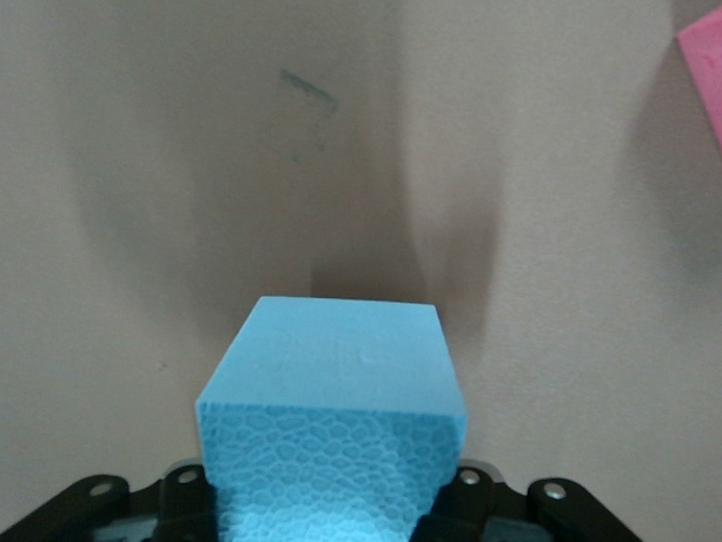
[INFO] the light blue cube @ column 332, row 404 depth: 9.8 cm
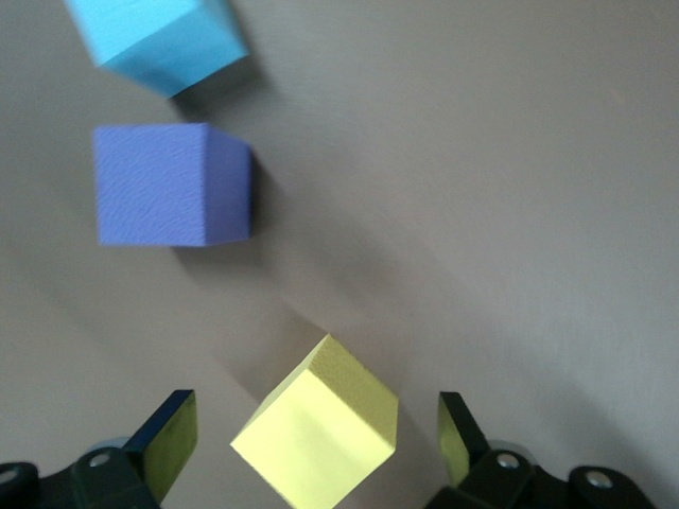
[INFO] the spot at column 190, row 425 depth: 14.6 cm
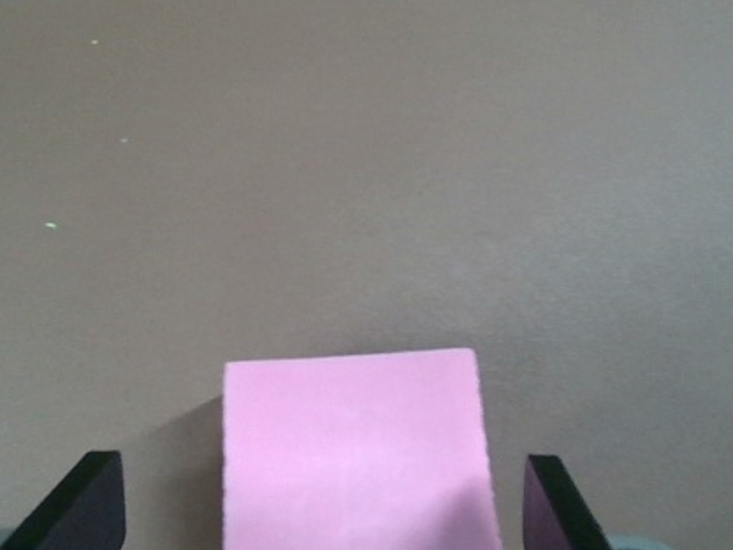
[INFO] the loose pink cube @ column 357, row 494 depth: 15.5 cm
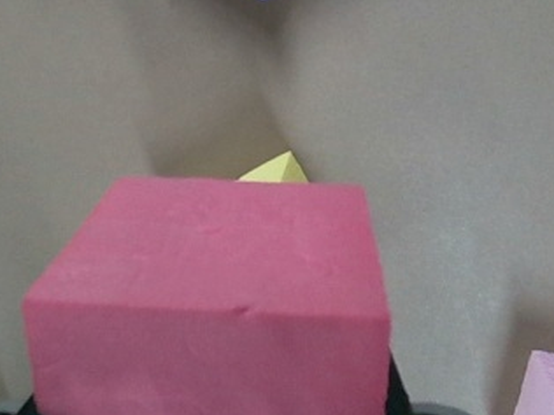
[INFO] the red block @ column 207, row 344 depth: 11.4 cm
